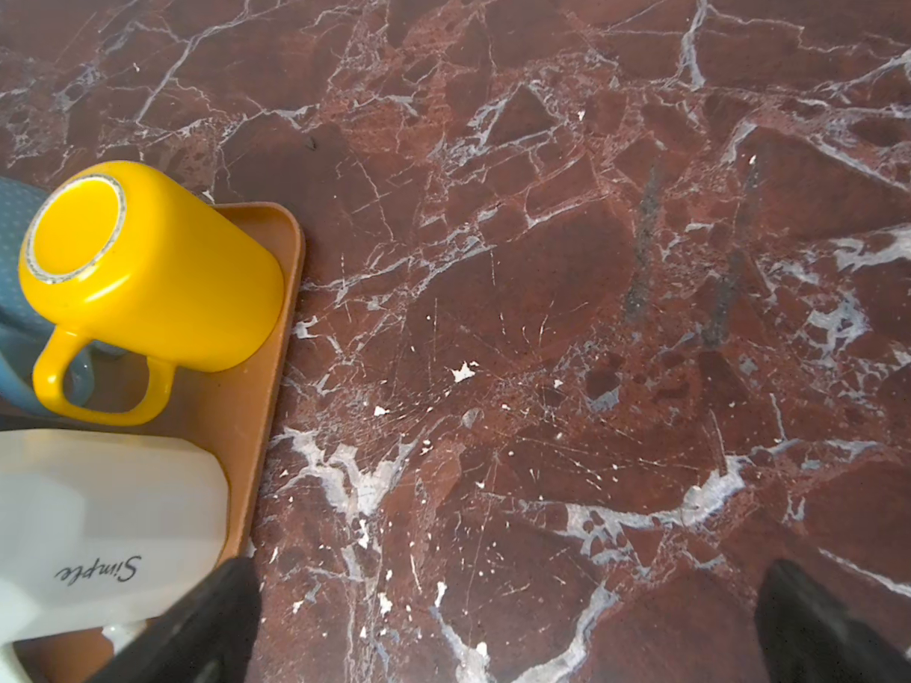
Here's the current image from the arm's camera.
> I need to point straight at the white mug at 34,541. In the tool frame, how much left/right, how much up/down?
16.6 cm to the left, 6.9 cm down
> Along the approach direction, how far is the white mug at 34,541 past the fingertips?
6.5 cm
